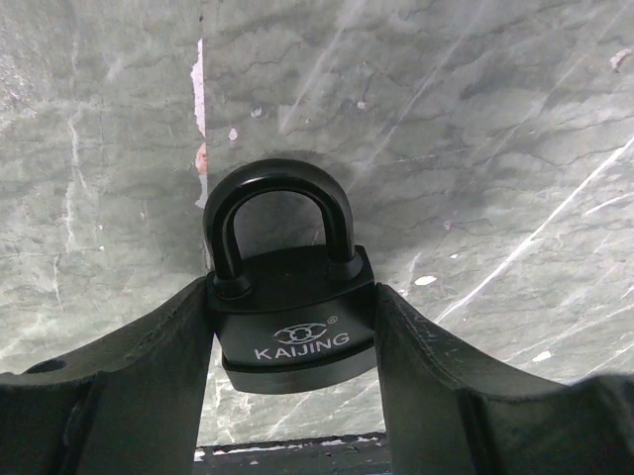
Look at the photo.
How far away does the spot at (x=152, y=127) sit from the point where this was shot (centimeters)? The camera's distance to the spot at (x=152, y=127) comes out to 11 cm.
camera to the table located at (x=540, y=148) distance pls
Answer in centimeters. Relative to the camera, the table located at (x=540, y=148) sits at a depth of 14 cm.
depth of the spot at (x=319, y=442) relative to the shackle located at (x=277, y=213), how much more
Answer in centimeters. The depth offset of the spot at (x=319, y=442) relative to the shackle located at (x=277, y=213) is 12 cm.
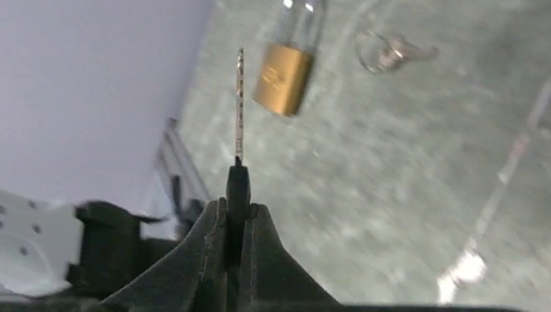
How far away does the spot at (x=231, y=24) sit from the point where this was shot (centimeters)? The camera's distance to the spot at (x=231, y=24) comes out to 58 cm.
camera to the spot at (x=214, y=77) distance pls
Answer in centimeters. Relative to the camera, the spot at (x=214, y=77) sits at a depth of 59 cm.
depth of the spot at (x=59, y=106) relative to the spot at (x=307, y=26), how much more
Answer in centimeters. The depth offset of the spot at (x=59, y=106) relative to the spot at (x=307, y=26) is 25 cm.
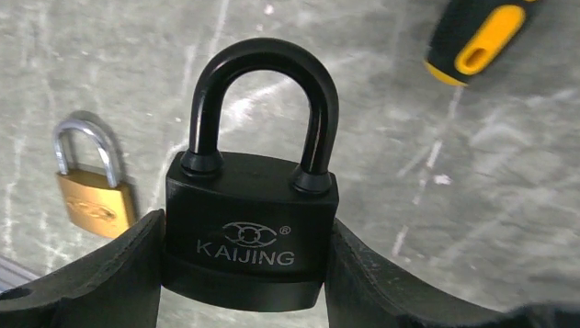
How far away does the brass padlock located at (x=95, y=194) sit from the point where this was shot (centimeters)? The camera's distance to the brass padlock located at (x=95, y=194) comes out to 30 cm.
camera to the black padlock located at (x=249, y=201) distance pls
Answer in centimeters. Relative to the camera, the black padlock located at (x=249, y=201) sits at a depth of 12 cm.
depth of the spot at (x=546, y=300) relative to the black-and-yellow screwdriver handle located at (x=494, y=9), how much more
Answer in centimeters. The depth offset of the spot at (x=546, y=300) relative to the black-and-yellow screwdriver handle located at (x=494, y=9) is 8 cm.
